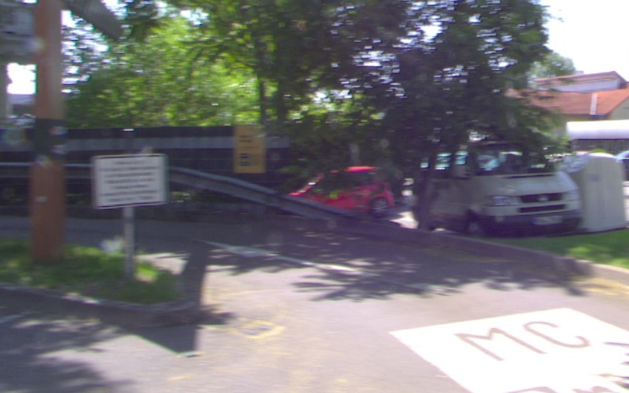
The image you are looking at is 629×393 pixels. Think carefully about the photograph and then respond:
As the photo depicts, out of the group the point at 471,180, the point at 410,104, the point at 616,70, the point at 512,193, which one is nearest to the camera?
the point at 410,104

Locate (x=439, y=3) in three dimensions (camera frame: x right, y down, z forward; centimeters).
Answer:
(222, -333, 1180)

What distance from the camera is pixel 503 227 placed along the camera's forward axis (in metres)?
10.5

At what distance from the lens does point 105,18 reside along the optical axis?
385 inches

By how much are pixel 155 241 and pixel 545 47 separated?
8.14 meters

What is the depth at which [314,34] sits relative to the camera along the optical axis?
10.1 m

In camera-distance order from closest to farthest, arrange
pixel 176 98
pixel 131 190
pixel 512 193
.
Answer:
pixel 131 190, pixel 512 193, pixel 176 98

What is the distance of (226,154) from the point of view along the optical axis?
1321 cm

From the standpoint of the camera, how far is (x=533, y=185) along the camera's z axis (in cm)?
1069

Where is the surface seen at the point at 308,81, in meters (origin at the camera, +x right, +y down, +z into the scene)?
(-0.08, -1.95, 12.04)

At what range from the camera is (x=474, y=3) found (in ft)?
35.1

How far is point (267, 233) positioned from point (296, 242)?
91 cm

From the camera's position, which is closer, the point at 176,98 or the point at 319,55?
the point at 319,55

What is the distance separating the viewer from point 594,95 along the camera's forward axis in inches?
2408

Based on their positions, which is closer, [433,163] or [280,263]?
[280,263]

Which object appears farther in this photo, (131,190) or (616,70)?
(616,70)

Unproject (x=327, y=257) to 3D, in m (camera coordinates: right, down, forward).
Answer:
(0.19, 0.73, 8.61)

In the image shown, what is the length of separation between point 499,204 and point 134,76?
410 inches

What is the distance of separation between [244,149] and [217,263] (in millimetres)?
4857

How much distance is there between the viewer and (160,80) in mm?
18719

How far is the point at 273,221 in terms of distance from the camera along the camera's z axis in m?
11.7

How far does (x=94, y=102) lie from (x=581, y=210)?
46.1ft

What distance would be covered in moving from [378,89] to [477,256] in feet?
10.3
